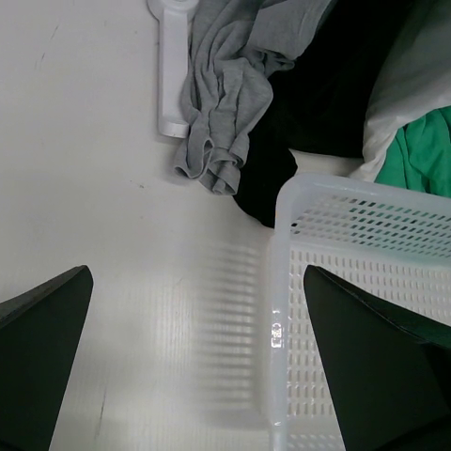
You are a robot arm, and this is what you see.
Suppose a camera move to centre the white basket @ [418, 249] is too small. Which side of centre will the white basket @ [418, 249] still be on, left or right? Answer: right
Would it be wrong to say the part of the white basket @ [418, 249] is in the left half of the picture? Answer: yes
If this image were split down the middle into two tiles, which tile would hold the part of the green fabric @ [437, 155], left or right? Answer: right
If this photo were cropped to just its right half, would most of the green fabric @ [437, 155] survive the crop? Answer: yes
